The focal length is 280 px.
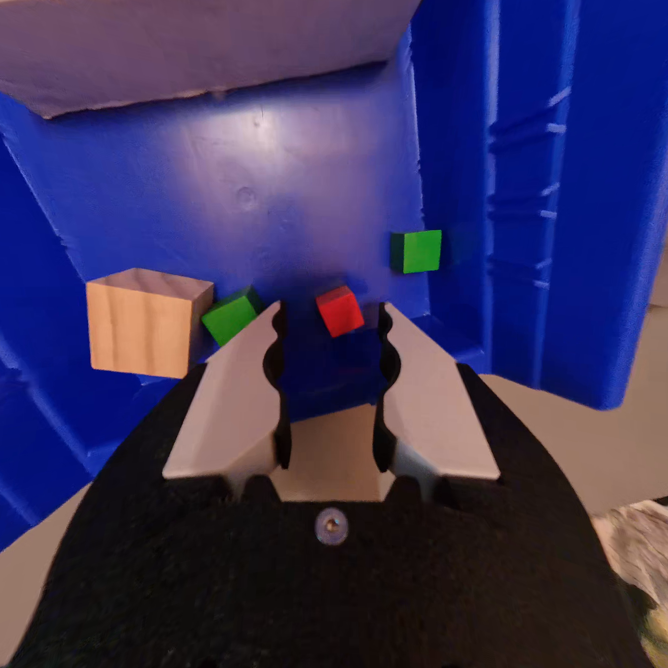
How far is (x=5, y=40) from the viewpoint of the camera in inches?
3.19

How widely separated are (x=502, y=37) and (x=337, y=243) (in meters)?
0.10

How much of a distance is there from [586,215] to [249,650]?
4.79 inches

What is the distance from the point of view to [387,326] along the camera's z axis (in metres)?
0.12

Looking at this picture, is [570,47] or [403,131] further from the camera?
[403,131]

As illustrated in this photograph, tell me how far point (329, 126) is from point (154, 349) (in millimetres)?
132

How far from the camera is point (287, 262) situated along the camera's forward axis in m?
0.16

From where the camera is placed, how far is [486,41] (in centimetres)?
9.2

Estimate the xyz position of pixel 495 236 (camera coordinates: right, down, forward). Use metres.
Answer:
(0.066, -0.040, 0.114)

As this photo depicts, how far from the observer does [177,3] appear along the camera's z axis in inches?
3.17

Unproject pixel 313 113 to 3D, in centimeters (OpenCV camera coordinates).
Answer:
(-1.0, -10.4, 13.3)

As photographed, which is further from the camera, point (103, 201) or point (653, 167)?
point (103, 201)

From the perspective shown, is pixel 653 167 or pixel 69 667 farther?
pixel 653 167

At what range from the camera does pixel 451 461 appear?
6.5 centimetres

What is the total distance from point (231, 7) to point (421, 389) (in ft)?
0.42

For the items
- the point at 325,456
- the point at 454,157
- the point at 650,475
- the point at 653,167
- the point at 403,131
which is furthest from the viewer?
the point at 650,475

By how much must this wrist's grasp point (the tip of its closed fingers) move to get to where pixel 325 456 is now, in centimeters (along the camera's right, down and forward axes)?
(-0.7, 10.9, 6.2)

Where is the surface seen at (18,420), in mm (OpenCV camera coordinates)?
(-118, 32, 105)

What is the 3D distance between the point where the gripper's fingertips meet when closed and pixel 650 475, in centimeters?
37.9

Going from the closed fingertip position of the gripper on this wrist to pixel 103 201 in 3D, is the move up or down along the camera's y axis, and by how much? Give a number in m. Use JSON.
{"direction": "up", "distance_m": 0.048}

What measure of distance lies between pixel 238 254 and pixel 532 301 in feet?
0.45

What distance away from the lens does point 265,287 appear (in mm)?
160

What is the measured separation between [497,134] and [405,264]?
61 mm

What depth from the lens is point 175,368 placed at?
0.13 metres

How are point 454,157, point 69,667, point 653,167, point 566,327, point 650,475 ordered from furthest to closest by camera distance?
point 650,475 > point 454,157 > point 566,327 > point 653,167 > point 69,667

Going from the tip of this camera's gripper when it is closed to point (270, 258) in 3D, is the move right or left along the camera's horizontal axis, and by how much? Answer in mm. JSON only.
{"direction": "left", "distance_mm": 35}

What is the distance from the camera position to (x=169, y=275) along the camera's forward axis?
0.14 m
